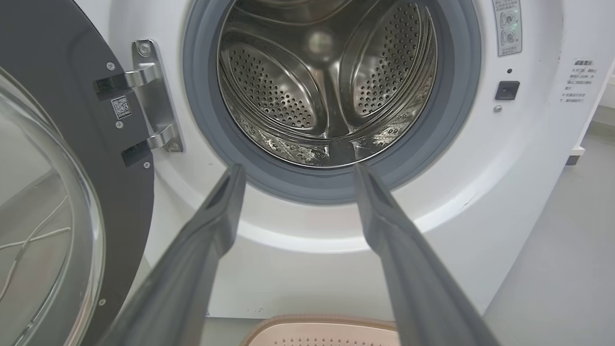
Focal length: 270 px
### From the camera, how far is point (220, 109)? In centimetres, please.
36.6 centimetres.

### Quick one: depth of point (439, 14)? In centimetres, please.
28.4 centimetres.

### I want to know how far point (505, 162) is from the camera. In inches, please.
13.7 inches.

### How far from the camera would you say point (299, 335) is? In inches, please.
17.8 inches.

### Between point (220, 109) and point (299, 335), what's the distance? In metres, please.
0.372 metres.

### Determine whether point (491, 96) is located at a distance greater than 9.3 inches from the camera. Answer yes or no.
Yes.

